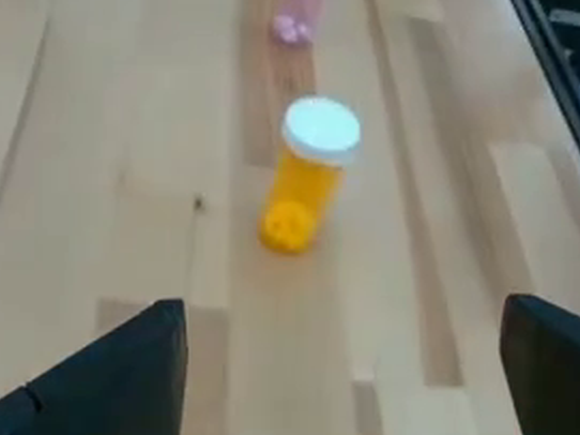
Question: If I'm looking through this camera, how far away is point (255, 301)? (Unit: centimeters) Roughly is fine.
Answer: Estimated at 26 centimeters.

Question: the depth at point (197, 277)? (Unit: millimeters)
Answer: 260 millimeters or so.

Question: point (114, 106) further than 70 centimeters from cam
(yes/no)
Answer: no

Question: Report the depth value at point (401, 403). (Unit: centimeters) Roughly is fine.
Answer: About 25 centimeters from the camera.

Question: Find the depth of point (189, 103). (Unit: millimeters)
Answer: The camera is 319 millimeters from point (189, 103).

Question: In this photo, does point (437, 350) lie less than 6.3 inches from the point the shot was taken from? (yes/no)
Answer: no

